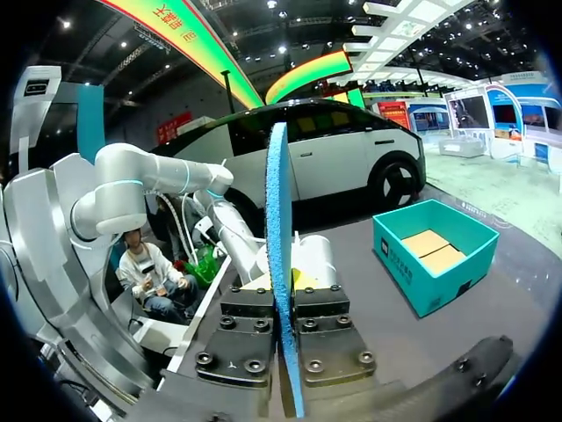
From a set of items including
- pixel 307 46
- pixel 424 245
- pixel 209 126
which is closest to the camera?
pixel 424 245

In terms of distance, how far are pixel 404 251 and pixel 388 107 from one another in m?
6.66

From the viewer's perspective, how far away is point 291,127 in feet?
8.13

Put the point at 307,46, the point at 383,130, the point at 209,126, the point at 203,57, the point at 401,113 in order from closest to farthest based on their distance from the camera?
the point at 383,130
the point at 209,126
the point at 203,57
the point at 307,46
the point at 401,113

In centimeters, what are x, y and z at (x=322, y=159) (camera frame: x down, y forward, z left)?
(-58.4, 242.1, -53.5)

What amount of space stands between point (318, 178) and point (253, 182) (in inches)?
35.78

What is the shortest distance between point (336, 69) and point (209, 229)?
5.91m

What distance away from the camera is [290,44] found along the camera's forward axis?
4.37 m

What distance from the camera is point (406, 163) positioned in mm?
2339

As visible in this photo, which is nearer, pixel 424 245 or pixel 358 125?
pixel 424 245

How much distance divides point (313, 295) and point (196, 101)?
6.41 m

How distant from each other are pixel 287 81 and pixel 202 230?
17.145ft

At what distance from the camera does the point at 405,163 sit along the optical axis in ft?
7.66

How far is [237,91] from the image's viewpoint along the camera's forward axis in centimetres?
498.5

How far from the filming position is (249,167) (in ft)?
8.34

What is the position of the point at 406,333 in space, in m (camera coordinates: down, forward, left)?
(0.298, 0.275, -0.281)

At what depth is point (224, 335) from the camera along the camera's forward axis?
0.06 meters

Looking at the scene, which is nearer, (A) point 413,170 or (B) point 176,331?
(B) point 176,331

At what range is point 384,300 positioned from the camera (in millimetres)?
403

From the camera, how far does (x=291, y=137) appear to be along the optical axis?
2.50 metres

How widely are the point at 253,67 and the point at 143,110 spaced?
4.21m

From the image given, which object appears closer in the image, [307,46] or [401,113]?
[307,46]

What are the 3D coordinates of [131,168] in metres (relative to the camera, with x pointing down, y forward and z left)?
(-0.070, 0.279, 0.305)
